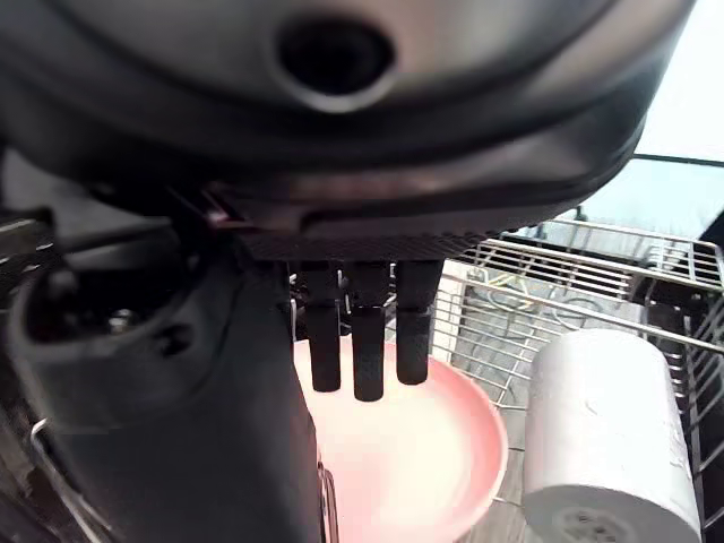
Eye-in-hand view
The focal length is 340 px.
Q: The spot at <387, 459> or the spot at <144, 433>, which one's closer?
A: the spot at <144, 433>
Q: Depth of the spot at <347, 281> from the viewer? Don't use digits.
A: one hundred eighteen millimetres
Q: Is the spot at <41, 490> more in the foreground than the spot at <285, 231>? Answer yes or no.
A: no
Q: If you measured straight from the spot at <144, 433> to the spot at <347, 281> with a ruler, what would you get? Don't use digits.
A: seventy-one millimetres
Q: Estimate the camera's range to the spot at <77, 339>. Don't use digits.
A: fifty-five millimetres
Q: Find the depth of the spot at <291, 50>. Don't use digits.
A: forty-two millimetres
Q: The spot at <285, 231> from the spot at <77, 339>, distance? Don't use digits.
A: thirty-eight millimetres
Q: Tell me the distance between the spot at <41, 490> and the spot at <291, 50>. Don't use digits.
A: two hundred fifty-three millimetres
